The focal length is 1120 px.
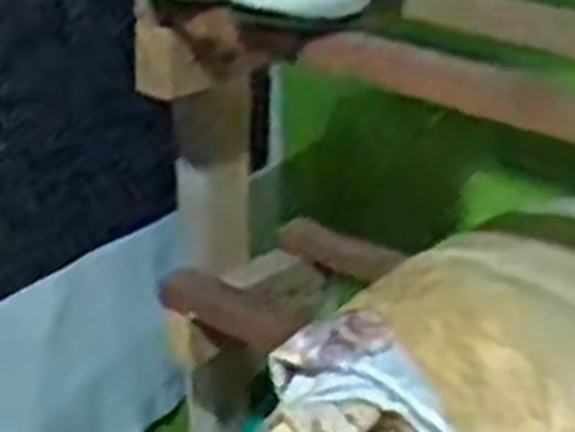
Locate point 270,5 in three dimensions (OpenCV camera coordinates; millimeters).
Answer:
(-12, -137, 745)

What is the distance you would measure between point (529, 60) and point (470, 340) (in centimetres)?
23.8

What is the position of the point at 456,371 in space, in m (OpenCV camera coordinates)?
(0.107, 0.099, 0.723)

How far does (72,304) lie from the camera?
1061mm

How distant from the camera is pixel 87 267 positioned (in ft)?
3.46

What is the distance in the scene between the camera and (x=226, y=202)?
1016 mm

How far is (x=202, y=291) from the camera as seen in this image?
0.94 meters

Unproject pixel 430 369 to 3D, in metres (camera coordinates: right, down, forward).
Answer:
(0.091, 0.099, 0.726)

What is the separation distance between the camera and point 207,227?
1030mm

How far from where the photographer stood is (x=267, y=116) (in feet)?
3.82

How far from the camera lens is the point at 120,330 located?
42.96 inches

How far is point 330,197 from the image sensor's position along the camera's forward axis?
1537mm

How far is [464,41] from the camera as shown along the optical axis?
88.1 centimetres

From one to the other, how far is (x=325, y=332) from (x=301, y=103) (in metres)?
0.73

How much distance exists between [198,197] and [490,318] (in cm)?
35.0
